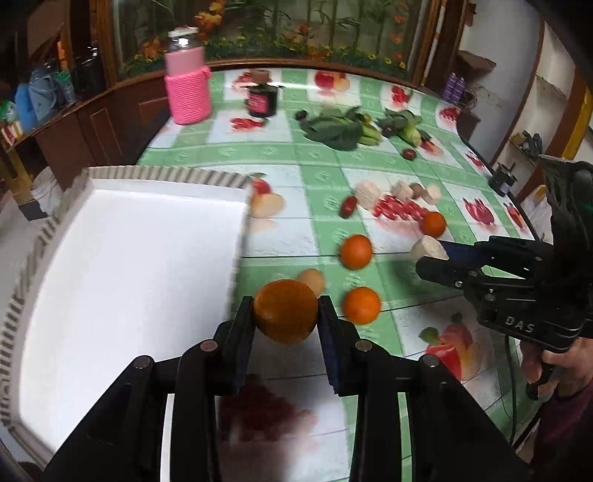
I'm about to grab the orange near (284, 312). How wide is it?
That'd be about 3.0 cm.

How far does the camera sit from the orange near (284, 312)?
It's roughly 10.1 cm from the lens.

